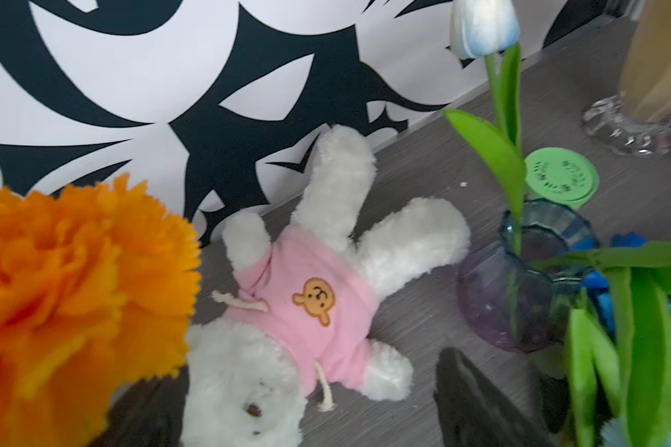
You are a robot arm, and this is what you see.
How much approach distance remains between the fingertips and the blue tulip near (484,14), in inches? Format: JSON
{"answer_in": 5.8}
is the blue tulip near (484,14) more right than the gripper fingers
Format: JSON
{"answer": true}
